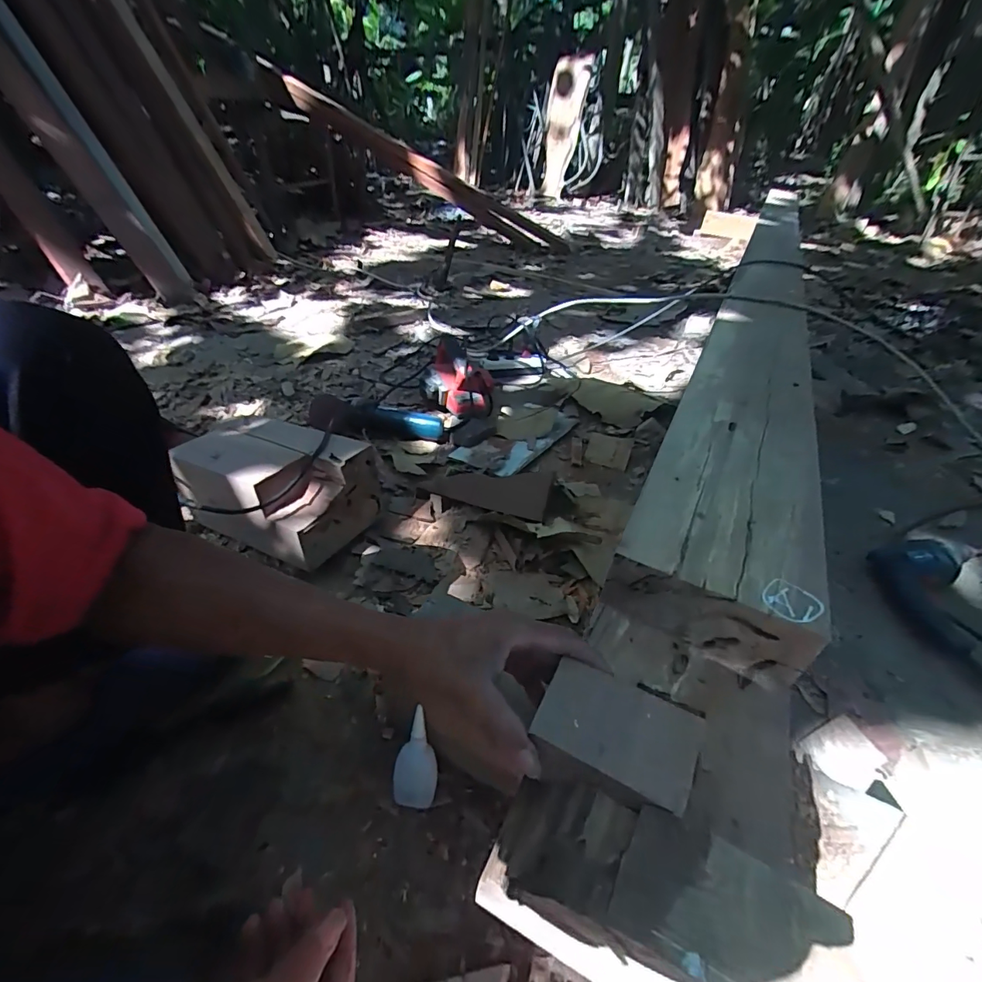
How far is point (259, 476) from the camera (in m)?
0.69
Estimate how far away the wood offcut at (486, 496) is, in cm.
87.3
